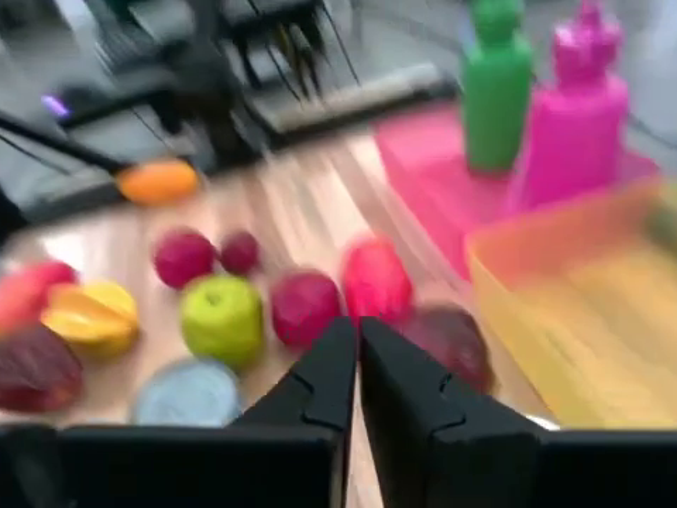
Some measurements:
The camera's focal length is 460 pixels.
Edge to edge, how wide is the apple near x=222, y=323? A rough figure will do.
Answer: It's about 67 millimetres across.
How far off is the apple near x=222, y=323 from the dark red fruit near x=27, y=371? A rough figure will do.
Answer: About 170 millimetres, straight-line.
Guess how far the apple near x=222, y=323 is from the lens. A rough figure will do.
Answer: Roughly 370 millimetres.
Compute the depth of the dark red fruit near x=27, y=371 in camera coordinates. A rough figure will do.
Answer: Close to 379 millimetres.
